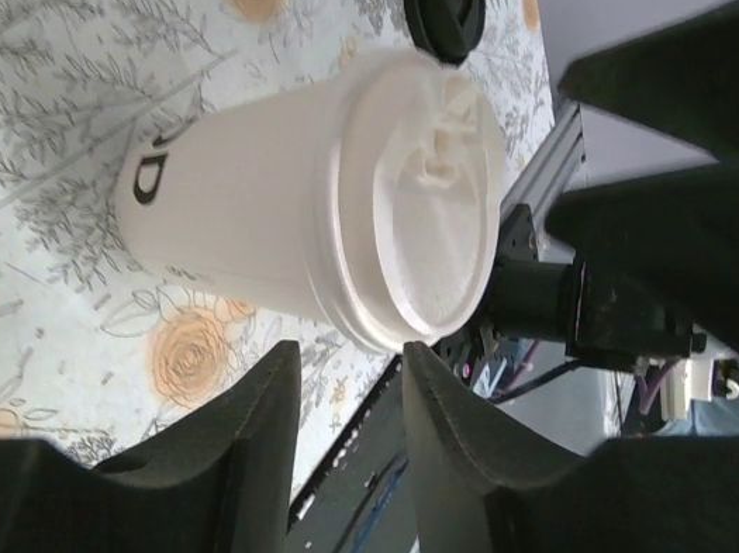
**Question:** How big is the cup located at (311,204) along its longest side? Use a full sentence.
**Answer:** End to end, the cup located at (311,204) spans about 11.0 centimetres.

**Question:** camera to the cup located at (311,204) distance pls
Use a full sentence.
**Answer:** Relative to the camera, the cup located at (311,204) sits at a depth of 14.8 centimetres.

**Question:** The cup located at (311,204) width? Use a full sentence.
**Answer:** The cup located at (311,204) is roughly 7.5 centimetres across.

